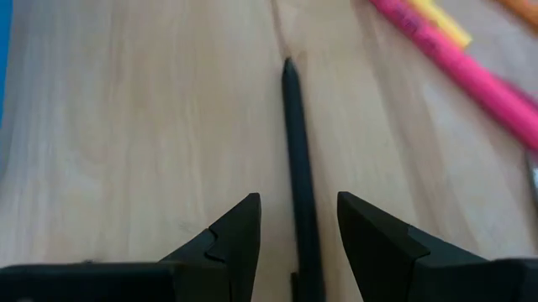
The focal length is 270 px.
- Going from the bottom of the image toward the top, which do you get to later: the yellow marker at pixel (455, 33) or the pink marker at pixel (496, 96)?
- The yellow marker.
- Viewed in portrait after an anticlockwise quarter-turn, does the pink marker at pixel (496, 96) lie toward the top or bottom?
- Top.
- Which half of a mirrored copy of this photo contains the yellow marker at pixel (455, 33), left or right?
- Left.
